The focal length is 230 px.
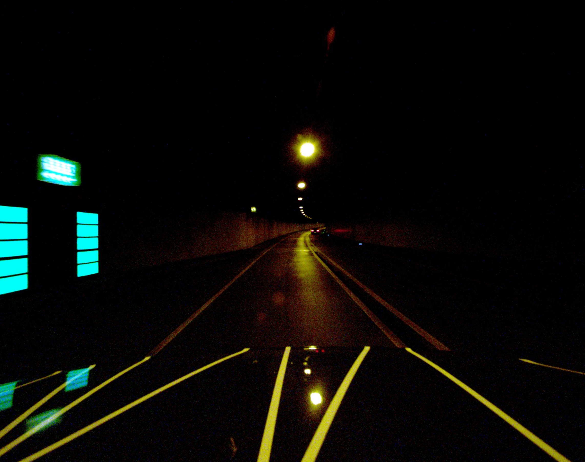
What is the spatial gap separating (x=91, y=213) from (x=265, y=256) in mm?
8962

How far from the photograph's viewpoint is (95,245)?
6.78 meters

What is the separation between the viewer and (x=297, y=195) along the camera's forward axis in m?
24.5

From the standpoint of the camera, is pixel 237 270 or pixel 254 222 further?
pixel 254 222

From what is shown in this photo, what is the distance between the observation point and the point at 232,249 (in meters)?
14.8

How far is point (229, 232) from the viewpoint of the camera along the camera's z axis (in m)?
14.4

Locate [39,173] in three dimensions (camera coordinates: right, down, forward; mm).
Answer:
(-5762, -1325, 5282)

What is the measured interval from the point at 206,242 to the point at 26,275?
7.27m

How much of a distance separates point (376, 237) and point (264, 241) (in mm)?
11551

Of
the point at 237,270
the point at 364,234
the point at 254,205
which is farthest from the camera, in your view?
the point at 364,234

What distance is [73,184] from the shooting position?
546 centimetres

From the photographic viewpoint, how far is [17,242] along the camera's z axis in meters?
4.84

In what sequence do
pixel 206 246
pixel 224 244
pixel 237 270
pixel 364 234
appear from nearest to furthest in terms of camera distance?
pixel 237 270 → pixel 206 246 → pixel 224 244 → pixel 364 234

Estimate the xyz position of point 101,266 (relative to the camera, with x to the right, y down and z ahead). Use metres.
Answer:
(-5.73, 1.07, 7.00)

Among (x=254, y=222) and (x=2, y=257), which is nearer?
(x=2, y=257)

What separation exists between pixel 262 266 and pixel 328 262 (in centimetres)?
304

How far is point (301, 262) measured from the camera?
10768 millimetres

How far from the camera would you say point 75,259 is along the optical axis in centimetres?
612

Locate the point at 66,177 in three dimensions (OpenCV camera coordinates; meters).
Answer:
(-5.13, -1.23, 5.27)

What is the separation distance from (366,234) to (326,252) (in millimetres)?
7545

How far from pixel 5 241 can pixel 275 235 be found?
98.6 feet

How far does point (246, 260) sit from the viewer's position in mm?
12239
